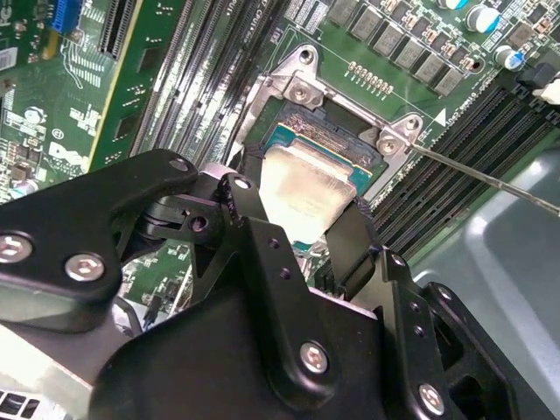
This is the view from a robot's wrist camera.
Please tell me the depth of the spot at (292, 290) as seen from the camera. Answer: Approximately 74 mm.
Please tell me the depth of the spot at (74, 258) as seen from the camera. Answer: Approximately 60 mm.
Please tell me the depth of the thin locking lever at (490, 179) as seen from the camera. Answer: Approximately 114 mm.
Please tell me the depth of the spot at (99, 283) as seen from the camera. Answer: Approximately 59 mm.
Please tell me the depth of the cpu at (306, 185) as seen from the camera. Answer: Approximately 144 mm.
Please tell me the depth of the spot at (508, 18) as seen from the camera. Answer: Approximately 129 mm.
